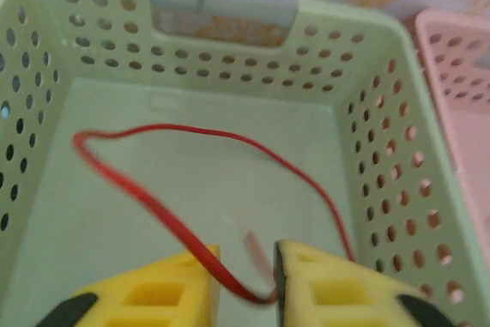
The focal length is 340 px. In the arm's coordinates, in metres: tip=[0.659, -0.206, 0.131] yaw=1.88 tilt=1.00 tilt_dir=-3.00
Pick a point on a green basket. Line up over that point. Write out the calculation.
Green basket: at (377, 142)
Going straight down, the gripper lands at: (202, 293)
Gap right in the image ≈ 0.095 m
Gap up in the image ≈ 0.080 m
Image right, in the arm's axes = (cos(yaw), sin(yaw)) = (cos(1.88), sin(1.88)) = (-0.304, 0.953)
Image up, in the arm's axes = (-sin(yaw), cos(yaw)) = (-0.953, -0.304)
Move = gap right × image right + gap up × image up = 0.095 × (-0.304, 0.953) + 0.080 × (-0.953, -0.304) = (-0.105, 0.066) m
Goal = tip + move = (0.659, -0.206) + (-0.105, 0.066) = (0.554, -0.140) m
Distance to move = √((-0.105)² + 0.066²) = 0.124 m
Lined up to begin with (within 0.02 m)? 0.124 ≥ 0.02, so no
